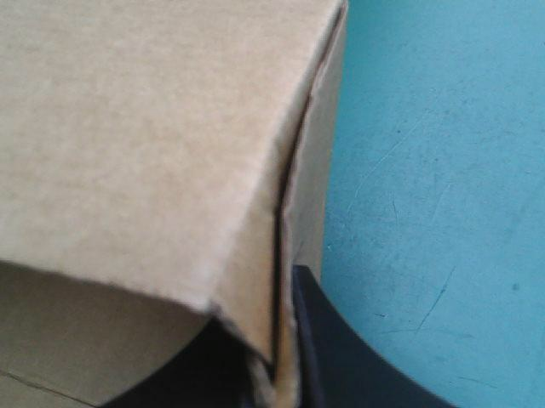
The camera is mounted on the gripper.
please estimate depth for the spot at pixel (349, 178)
27.7 centimetres.
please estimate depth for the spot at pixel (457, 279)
23.6 centimetres.
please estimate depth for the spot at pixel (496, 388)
21.2 centimetres.
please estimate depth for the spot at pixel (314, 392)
6.4 centimetres.
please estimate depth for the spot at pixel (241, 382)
6.6 centimetres.
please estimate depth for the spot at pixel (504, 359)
21.6 centimetres.
